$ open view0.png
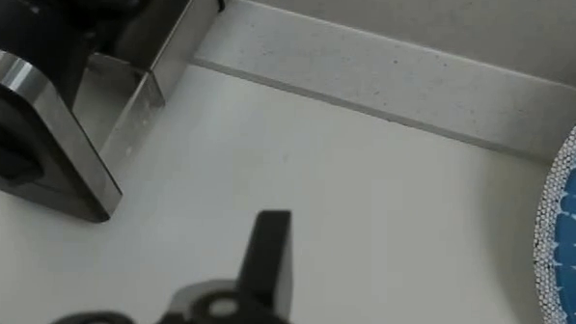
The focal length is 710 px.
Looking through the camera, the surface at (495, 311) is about 715 millimeters away.
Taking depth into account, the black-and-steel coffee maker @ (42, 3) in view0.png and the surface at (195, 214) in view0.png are 268 millimeters apart.
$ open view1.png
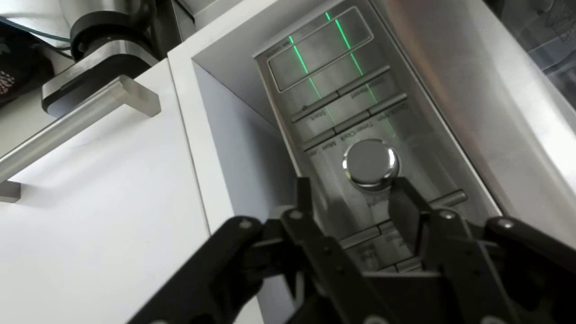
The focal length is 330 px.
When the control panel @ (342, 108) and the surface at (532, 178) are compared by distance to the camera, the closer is the surface at (532, 178).
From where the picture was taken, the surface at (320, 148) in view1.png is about 206 millimeters away.
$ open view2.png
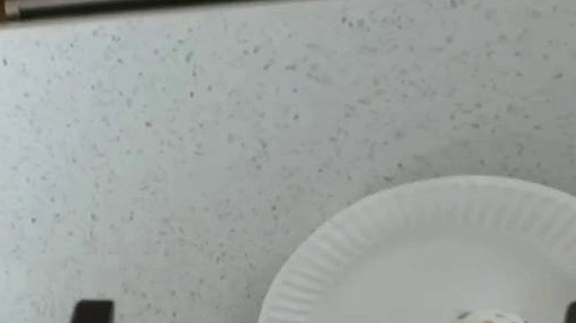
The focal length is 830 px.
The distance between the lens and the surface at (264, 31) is 445 millimeters.
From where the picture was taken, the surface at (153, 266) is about 493 millimeters away.
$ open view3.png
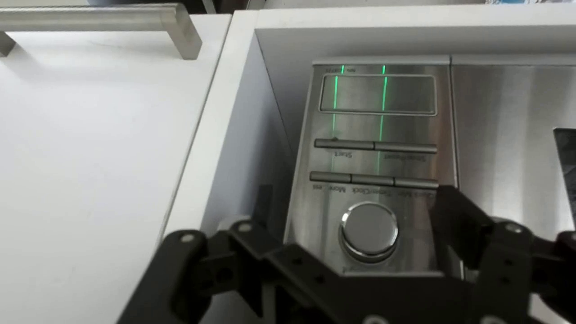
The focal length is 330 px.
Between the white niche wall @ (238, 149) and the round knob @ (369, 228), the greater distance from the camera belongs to the white niche wall.
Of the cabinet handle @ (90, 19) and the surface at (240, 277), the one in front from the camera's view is the surface at (240, 277).
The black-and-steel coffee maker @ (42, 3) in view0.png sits 651 millimeters from the camera.
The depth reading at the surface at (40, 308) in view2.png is 513 millimeters.
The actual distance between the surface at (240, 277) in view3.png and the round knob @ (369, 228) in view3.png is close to 71 millimeters.
